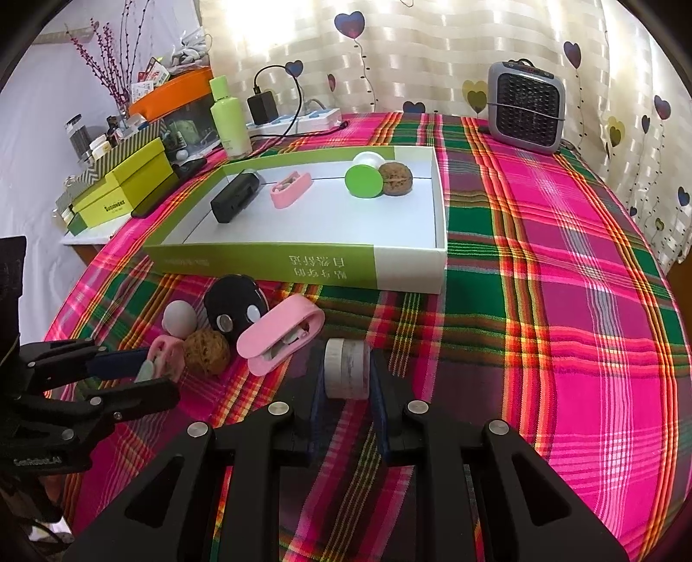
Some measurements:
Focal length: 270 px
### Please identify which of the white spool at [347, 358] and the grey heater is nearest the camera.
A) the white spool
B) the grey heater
A) the white spool

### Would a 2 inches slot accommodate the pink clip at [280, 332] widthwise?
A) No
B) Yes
B) Yes

